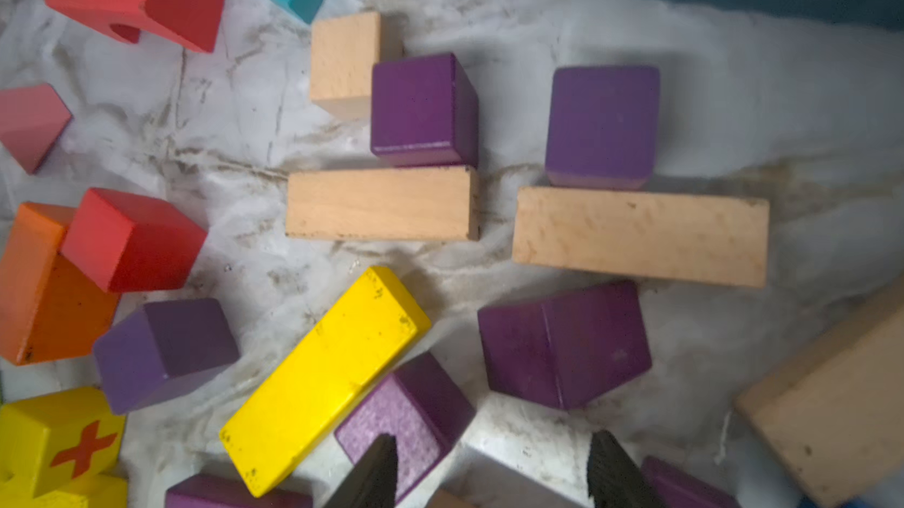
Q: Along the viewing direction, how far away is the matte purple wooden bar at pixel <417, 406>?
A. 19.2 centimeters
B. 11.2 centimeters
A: B.
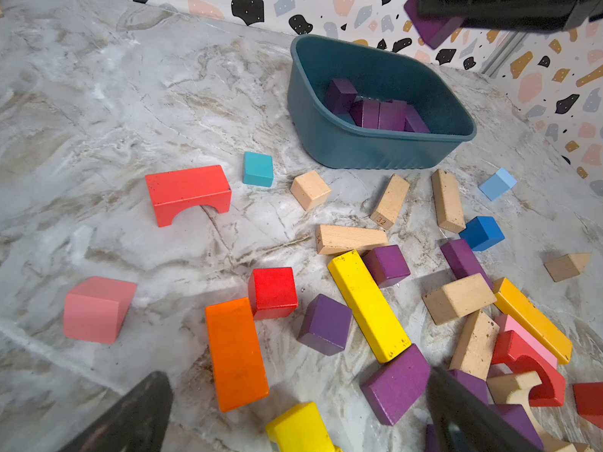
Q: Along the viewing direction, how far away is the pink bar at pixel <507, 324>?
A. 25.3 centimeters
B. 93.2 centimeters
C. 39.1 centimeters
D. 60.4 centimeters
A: A.
